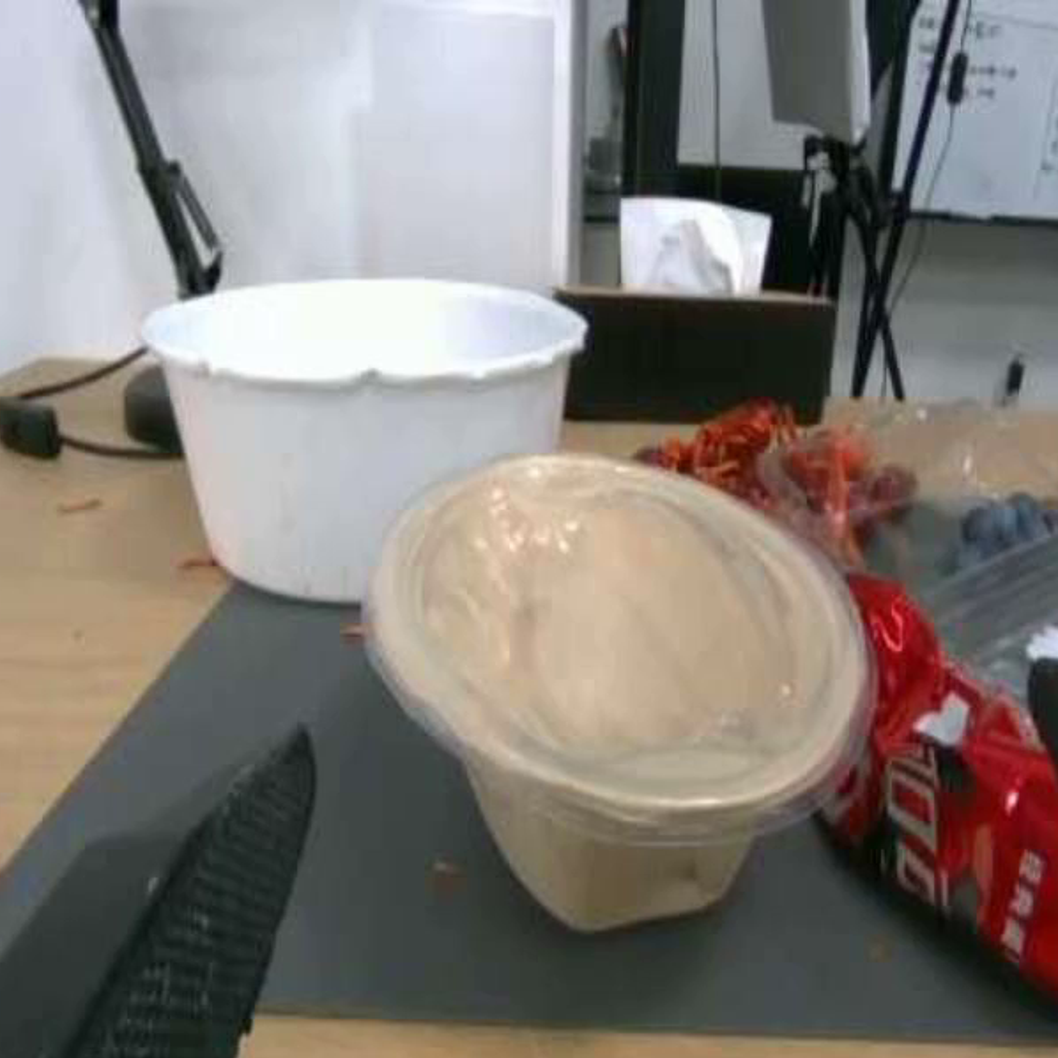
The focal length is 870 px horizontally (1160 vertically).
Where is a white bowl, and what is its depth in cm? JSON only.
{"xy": [338, 395], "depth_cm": 36.4}
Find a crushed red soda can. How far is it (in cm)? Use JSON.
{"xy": [950, 811], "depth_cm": 24.3}
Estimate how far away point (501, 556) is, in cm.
32.7
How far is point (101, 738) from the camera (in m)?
0.330
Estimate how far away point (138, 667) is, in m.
0.371
